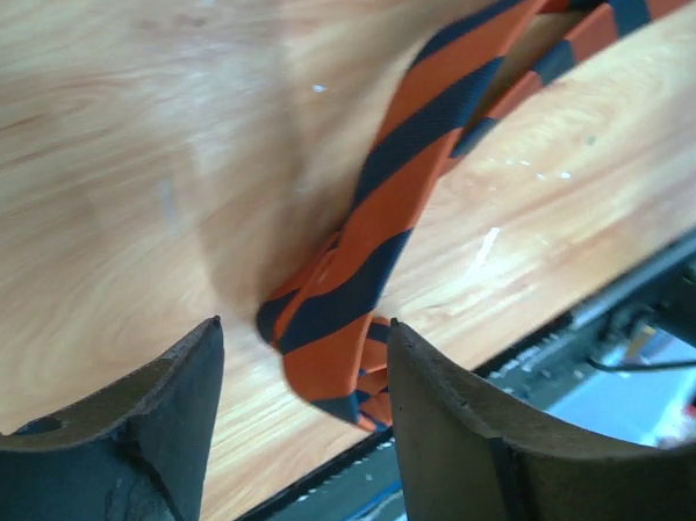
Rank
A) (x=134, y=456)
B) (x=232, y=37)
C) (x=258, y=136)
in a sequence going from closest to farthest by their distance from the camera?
(x=134, y=456) → (x=232, y=37) → (x=258, y=136)

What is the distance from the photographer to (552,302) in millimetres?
398

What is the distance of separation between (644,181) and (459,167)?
21.0 centimetres

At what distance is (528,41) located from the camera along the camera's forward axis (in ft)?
0.773

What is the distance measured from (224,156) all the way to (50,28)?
6.5cm

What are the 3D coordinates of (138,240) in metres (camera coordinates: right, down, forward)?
(-0.074, -0.007, 0.174)

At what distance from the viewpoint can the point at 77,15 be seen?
0.430 ft

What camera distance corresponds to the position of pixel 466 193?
0.269m

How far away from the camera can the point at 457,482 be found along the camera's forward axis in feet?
0.266

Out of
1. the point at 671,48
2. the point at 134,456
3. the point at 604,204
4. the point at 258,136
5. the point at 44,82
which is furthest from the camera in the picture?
the point at 604,204

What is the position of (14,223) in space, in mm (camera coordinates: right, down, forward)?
(-102, -11, 146)

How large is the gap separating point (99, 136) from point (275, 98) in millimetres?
62

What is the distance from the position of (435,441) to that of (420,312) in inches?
8.18

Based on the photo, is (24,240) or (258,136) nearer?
(24,240)

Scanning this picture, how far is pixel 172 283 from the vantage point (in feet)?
0.626

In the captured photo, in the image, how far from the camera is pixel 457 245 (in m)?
0.287

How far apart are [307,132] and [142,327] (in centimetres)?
10.0

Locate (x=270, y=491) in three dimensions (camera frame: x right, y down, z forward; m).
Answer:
(-0.048, 0.143, 0.303)

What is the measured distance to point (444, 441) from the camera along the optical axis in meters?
0.088

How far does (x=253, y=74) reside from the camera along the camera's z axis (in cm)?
16.9

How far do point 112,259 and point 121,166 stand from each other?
3.4cm

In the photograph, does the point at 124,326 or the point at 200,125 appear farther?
the point at 124,326

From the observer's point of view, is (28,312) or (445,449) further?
(28,312)
